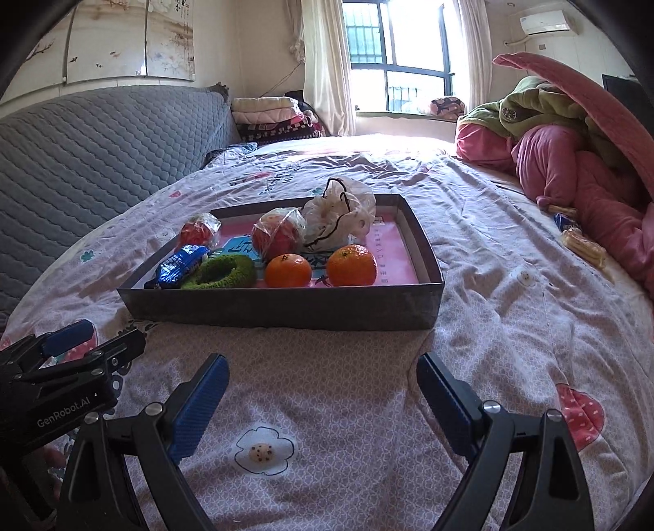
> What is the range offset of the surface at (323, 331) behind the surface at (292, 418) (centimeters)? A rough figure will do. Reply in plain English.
In this image, the surface at (323, 331) is behind the surface at (292, 418) by roughly 5 cm.
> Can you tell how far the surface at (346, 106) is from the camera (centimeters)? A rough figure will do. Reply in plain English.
The distance from the camera to the surface at (346, 106) is 212 cm.
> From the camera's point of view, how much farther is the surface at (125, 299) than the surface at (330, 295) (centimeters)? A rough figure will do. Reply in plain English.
How much farther the surface at (125, 299) is than the surface at (330, 295) from the camera: 4 cm.
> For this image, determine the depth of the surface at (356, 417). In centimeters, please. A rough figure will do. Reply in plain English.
The surface at (356, 417) sits 12 cm from the camera.
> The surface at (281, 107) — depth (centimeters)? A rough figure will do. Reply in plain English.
The range from the camera to the surface at (281, 107) is 153 cm.
